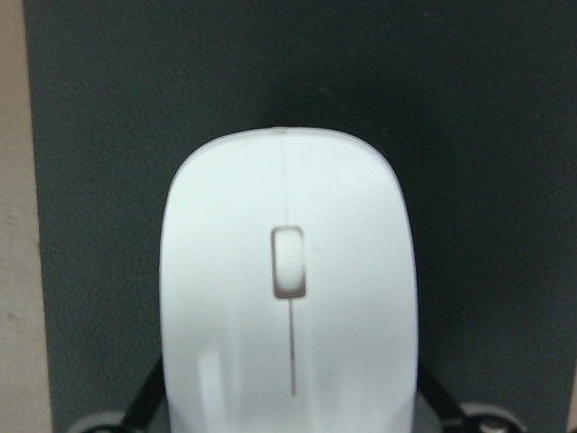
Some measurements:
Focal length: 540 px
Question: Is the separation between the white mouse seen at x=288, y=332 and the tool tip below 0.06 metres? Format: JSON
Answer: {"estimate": true}

